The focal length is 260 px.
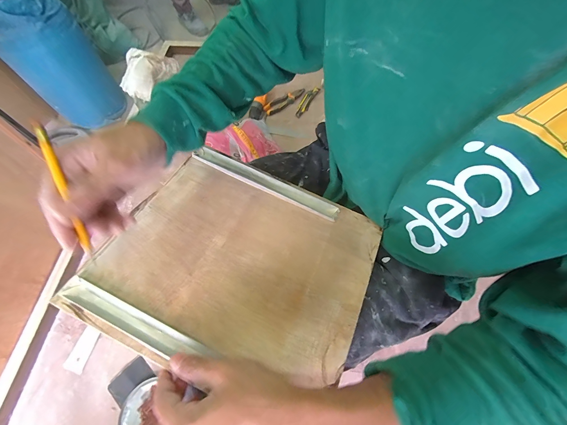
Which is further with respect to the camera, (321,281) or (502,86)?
(321,281)

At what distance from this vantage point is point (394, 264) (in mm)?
373

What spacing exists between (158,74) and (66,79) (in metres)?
0.829

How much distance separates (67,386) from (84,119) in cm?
130.9

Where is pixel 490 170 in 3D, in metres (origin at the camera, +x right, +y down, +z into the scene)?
(0.168, -0.034, 0.215)

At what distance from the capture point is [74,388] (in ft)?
2.122

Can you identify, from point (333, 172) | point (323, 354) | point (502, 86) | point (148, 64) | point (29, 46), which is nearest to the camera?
point (502, 86)

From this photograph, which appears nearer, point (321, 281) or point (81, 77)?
point (321, 281)

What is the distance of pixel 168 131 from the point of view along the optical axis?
0.288 metres

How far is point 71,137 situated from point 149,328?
1.515 metres

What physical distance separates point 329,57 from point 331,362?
33.7 centimetres

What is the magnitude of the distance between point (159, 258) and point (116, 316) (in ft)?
0.246

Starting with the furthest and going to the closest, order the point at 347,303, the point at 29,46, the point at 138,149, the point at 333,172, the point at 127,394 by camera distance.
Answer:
the point at 29,46
the point at 127,394
the point at 333,172
the point at 347,303
the point at 138,149

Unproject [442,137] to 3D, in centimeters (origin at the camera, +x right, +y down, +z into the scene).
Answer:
(14.4, -6.8, 23.9)

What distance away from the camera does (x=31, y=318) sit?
0.667 metres

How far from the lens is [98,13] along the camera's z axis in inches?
58.95

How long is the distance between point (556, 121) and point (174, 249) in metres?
0.367

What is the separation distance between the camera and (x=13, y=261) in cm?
62.4

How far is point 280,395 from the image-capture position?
0.201 metres

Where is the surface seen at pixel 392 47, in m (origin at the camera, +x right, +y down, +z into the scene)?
(0.098, -0.149, 0.239)

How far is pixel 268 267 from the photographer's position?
34.0 centimetres

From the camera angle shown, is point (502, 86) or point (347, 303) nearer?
point (502, 86)

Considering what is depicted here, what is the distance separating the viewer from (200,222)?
359 mm
